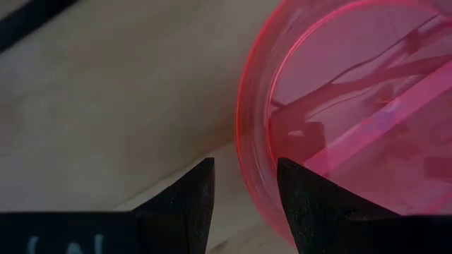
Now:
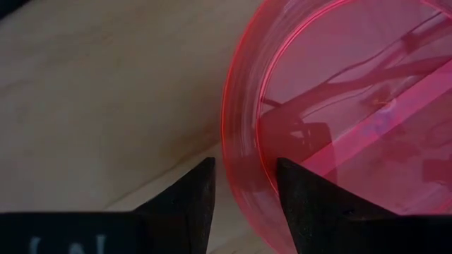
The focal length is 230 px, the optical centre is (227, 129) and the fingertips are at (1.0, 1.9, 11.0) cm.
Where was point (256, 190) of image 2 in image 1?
[265, 185]
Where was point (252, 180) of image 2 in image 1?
[264, 176]
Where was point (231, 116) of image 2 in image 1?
[244, 116]
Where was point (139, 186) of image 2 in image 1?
[156, 181]
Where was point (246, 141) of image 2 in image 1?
[258, 139]
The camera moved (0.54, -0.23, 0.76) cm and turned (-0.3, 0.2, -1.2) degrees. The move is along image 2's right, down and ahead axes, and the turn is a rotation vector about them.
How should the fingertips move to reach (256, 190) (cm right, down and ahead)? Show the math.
In image 1: (265, 185)
Lens distortion: small
With the camera's turn undone = (265, 185) rotated by (0.3, -0.2, 1.2) degrees = (263, 184)
Parallax in x = 263 - 256 = 7 px, too small to triangulate
Depth ≈ 12.0 cm
Right of the camera = (x - centre x) × depth / focal length = (256 - 227) × 12.0 / 230 = 1.5 cm
Down from the camera = (y - centre y) × depth / focal length = (190 - 129) × 12.0 / 230 = 3.2 cm
Offset = (right, down, depth) - fingertips = (1.5, 3.2, 12.0) - (1.0, 1.9, 11.0) = (0.5, 1.3, 1.0) cm
If I closed now, would that point be between the fingertips? maybe
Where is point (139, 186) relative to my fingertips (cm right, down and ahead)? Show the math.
In image 1: (156, 181)
Lens distortion: small
With the camera's turn undone = (156, 181) rotated by (0.3, -0.2, 1.2) degrees = (154, 178)
Parallax in x = 154 - 139 = 15 px
Pixels from centre = 154 - 227 = -73 px
Depth = (focal length × move right - pixels from centre × move ahead) / parallax = (230 × 0.54 - (-73) × 0.76) / 15 = (124.2 - (-55.48)) / 15 = 179.68 / 15 = 12.0 cm
Right of the camera = (x - centre x) × depth / focal length = (139 - 227) × 12.0 / 230 = -4.6 cm
Down from the camera = (y - centre y) × depth / focal length = (186 - 129) × 12.0 / 230 = 3.0 cm
Offset = (right, down, depth) - fingertips = (-4.6, 3.0, 12.0) - (1.0, 1.9, 11.0) = (-5.6, 1.1, 1.0) cm
If I closed now, would that point be between the fingertips? no
